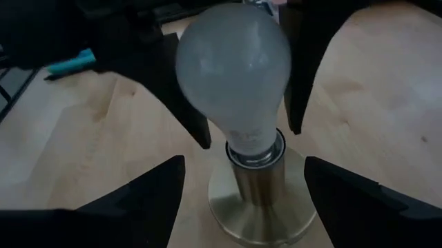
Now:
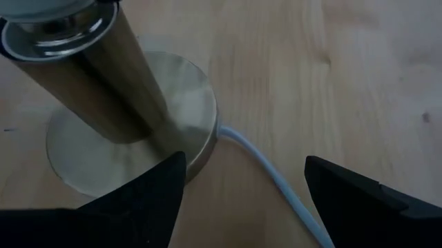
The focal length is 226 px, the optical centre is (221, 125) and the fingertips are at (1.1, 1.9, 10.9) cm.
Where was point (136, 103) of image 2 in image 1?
[274, 186]
